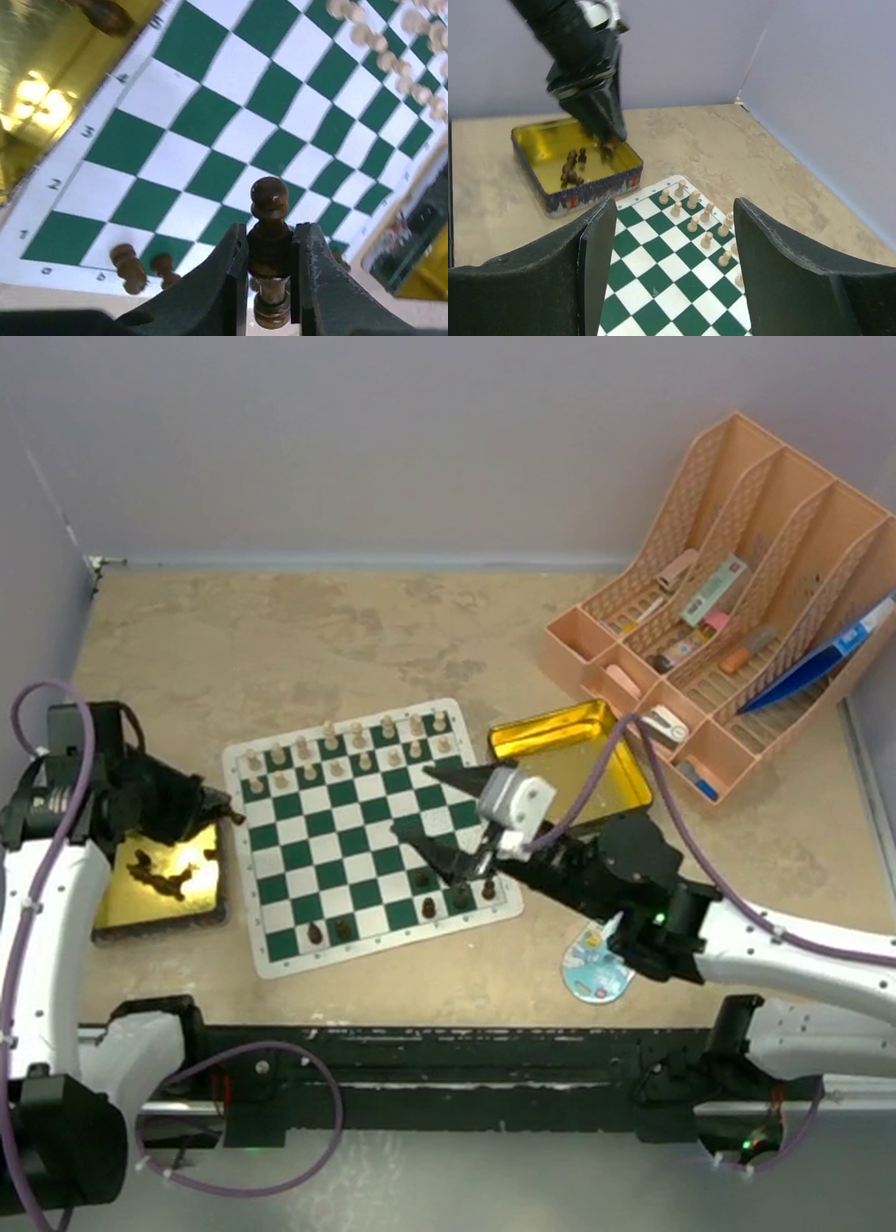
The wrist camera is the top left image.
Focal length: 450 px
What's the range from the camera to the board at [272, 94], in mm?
313 millimeters
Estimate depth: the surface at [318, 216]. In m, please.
0.413 meters
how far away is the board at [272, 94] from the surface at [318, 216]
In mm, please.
150 millimeters
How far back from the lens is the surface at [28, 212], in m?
0.284 meters
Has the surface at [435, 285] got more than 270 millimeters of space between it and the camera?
yes
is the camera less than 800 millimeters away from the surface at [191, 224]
yes
